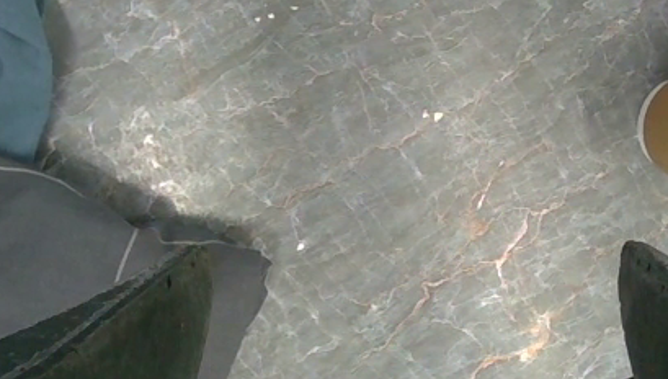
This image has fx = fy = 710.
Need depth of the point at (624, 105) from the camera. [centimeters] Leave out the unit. 42.2
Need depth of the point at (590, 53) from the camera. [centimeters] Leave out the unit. 41.5
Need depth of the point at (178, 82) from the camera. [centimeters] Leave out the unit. 39.8
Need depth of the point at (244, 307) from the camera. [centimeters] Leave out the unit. 38.5
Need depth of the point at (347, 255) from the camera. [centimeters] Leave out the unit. 42.4
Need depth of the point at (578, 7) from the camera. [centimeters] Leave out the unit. 40.9
